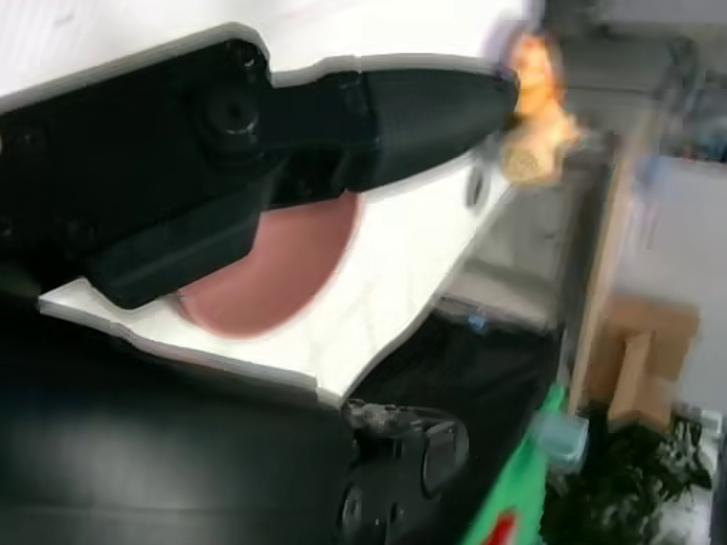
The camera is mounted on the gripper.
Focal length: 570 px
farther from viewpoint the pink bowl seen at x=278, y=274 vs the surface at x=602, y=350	The surface at x=602, y=350.
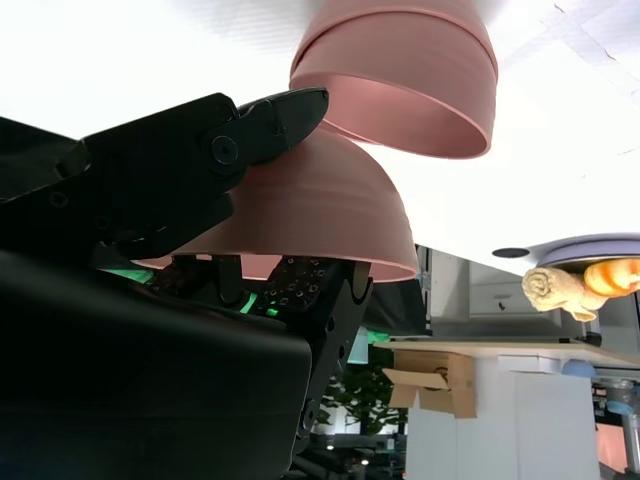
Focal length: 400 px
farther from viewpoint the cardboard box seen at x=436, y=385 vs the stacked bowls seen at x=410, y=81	The cardboard box.
